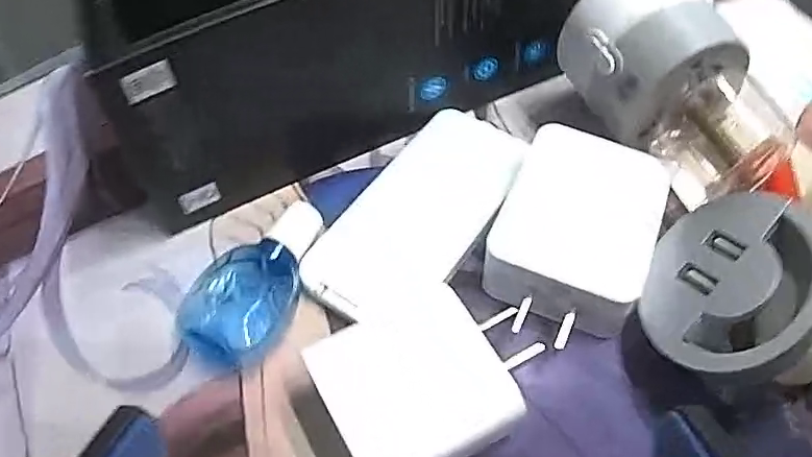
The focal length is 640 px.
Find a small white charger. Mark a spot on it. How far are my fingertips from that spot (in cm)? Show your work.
Where the fingertips would meet: pixel (410, 397), depth ≈ 13.1 cm
Small white charger: pixel (574, 231), depth ≈ 17.3 cm
Forward = object depth − fingertip depth = 17.3 − 13.1 = 4.2 cm
Right of the fingertips ≈ 4.5 cm
Down from the fingertips ≈ -3.5 cm
Straight-line distance = √(forward² + right² + down²) = √(4.2² + 4.5² + (-3.5)²) = 7.1 cm
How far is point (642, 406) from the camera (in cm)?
16.6
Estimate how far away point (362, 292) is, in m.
0.18
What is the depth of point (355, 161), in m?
0.22
